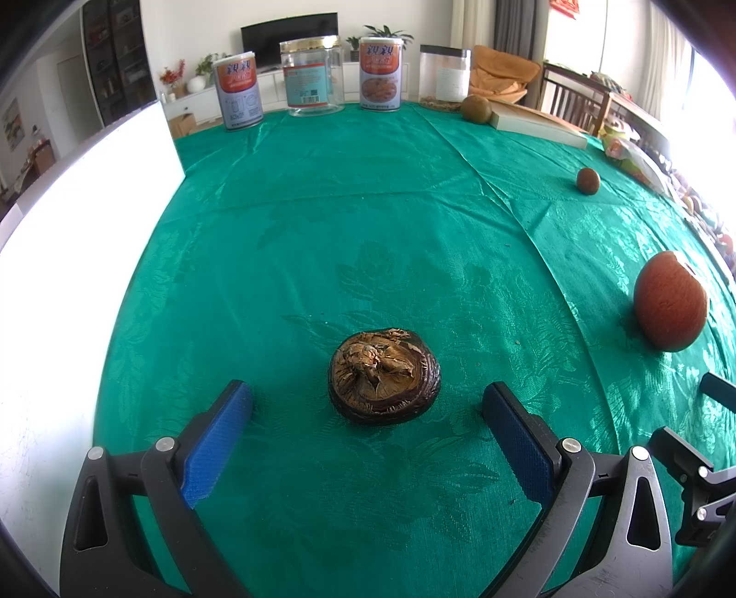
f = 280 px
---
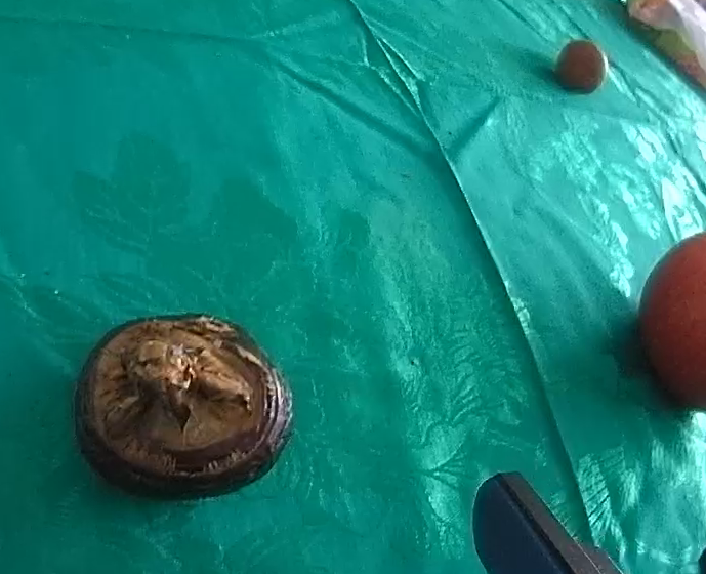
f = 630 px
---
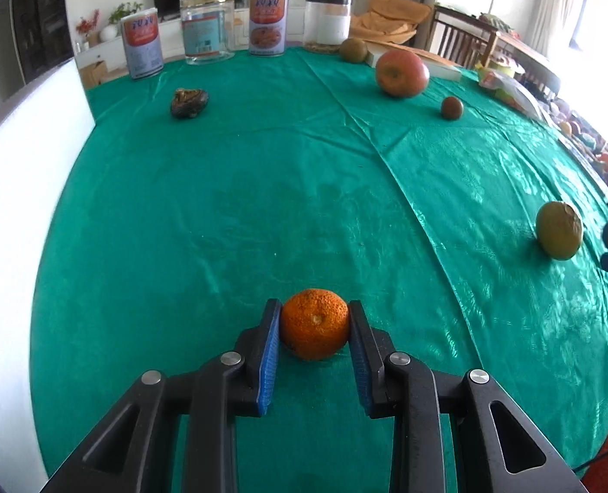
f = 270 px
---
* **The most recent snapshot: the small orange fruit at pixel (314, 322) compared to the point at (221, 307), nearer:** small orange fruit at pixel (314, 322)
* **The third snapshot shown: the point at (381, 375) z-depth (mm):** 71
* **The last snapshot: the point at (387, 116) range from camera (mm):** 251
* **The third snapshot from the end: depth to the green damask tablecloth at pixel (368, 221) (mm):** 181
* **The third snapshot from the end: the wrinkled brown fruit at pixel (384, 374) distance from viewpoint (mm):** 93
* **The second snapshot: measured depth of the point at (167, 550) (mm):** 115
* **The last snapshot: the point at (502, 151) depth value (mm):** 245
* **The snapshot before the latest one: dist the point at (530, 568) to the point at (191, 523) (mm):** 68
